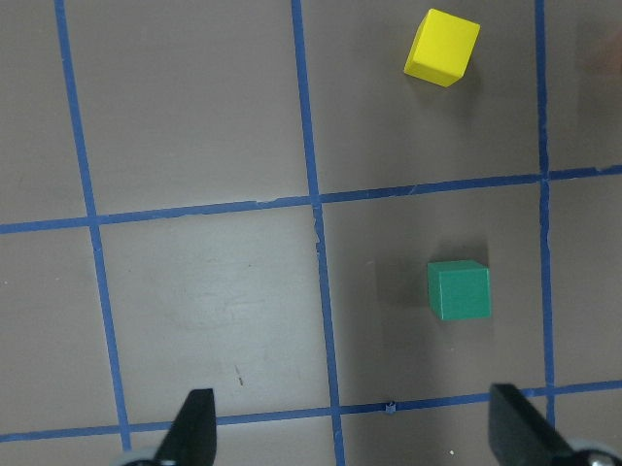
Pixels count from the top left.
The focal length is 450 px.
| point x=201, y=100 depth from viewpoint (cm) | 46.4 |
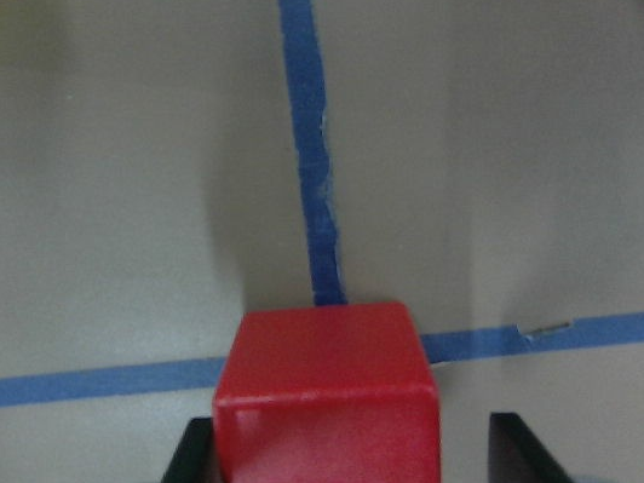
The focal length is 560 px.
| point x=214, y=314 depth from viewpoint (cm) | 16.8 |
